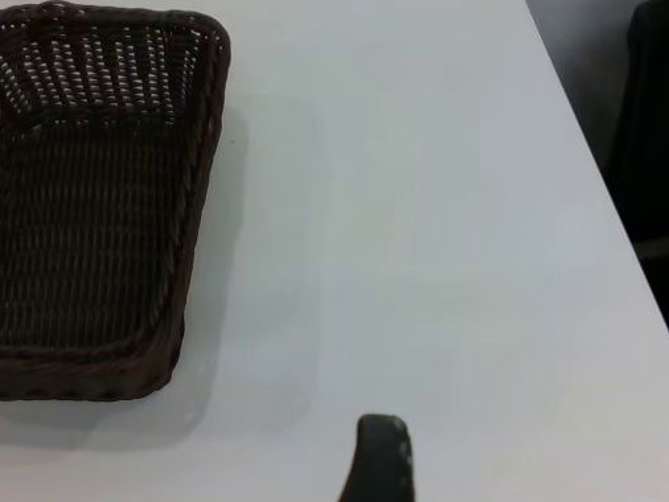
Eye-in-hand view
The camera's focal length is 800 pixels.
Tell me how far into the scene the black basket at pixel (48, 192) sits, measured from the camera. 60.0cm
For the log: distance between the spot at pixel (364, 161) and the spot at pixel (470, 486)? 26.1cm
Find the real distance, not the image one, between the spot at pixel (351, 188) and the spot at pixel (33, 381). 27.0cm
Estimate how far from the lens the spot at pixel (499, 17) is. 73.1cm
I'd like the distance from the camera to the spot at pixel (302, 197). 60.3cm
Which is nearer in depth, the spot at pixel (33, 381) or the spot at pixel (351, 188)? the spot at pixel (33, 381)
